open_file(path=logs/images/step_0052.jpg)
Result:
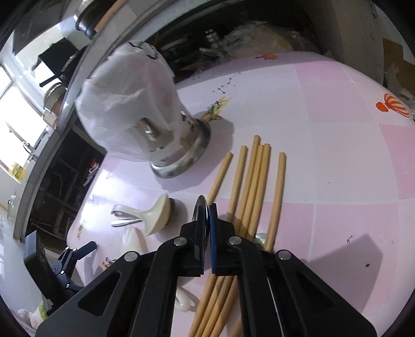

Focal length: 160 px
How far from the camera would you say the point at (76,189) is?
1183 millimeters
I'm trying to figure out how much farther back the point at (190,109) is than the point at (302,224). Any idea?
193 millimeters
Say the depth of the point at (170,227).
175 millimeters
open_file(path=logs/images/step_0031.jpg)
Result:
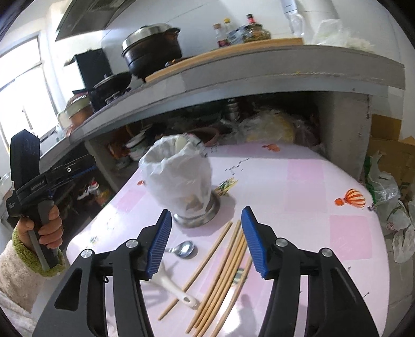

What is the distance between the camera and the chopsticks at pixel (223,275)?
224 millimeters
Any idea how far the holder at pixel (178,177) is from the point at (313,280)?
228 millimeters
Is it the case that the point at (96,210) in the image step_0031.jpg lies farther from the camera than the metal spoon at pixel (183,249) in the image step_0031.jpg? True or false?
true
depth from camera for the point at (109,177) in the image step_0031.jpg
1098 millimeters
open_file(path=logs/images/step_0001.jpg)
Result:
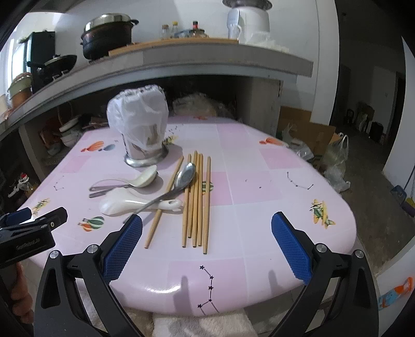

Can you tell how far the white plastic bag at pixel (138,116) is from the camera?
276 millimeters
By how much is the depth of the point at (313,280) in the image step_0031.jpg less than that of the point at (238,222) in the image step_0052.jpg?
81 millimeters
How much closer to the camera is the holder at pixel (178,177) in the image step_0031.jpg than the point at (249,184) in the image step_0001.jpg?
49 millimeters
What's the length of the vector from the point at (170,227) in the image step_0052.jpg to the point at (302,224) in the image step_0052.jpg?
140 millimeters
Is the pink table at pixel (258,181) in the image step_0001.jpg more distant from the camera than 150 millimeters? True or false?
true
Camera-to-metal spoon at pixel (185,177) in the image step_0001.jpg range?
301 millimeters
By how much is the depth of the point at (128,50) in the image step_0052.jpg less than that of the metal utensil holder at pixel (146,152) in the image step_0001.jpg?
243 millimeters
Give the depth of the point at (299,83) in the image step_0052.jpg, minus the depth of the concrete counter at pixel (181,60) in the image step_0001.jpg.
-214 millimeters
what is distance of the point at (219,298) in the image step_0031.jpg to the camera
191 millimeters
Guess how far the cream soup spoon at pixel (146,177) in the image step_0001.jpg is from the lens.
293 millimeters
